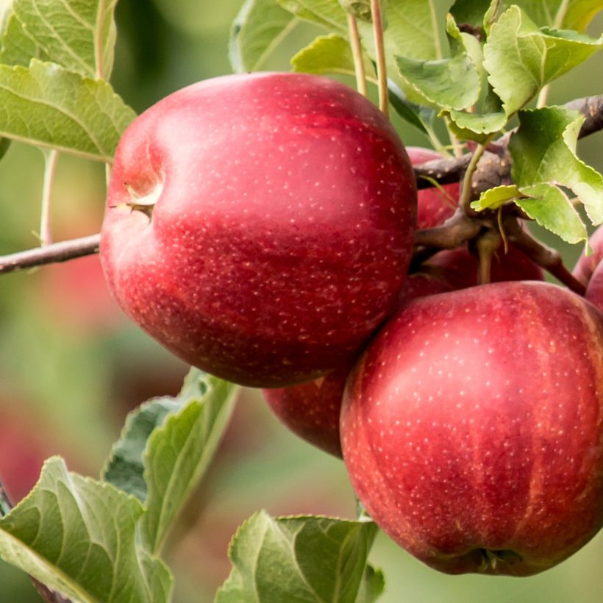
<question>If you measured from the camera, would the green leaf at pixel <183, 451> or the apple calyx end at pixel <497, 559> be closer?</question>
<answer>The apple calyx end.</answer>
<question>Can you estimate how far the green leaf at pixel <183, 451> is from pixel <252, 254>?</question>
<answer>~10.5cm.</answer>
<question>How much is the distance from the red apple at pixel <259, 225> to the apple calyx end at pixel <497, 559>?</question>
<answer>~9.9cm.</answer>
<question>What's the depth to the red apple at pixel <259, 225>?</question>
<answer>~40.2cm.</answer>
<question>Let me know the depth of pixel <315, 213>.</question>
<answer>~40.4cm.</answer>
